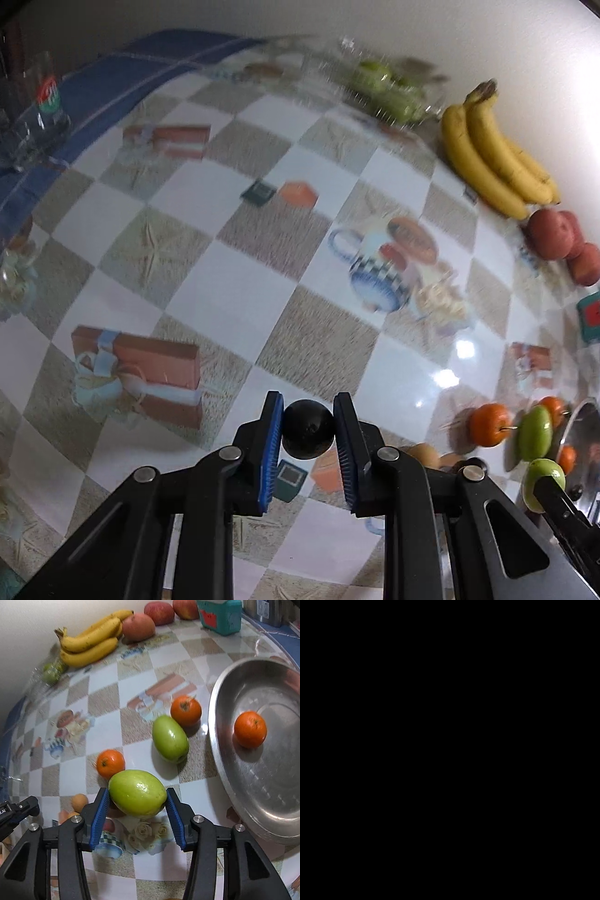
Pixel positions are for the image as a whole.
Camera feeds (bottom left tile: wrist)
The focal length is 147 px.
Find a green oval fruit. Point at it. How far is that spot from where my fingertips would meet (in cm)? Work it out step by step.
Where the fingertips would meet: pixel (136, 794), depth ~ 12.9 cm
Green oval fruit: pixel (137, 796), depth ~ 10.6 cm
Forward = object depth - fingertip depth = 10.6 - 12.9 = -2.3 cm
Right of the fingertips ~ 0.1 cm
Down from the fingertips ~ -0.5 cm
Straight-line distance = sqrt(forward**2 + right**2 + down**2) = sqrt((-2.3)**2 + 0.1**2 + (-0.5)**2) = 2.4 cm
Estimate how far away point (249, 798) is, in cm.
11.3
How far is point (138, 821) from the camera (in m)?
0.16
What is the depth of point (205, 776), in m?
0.15
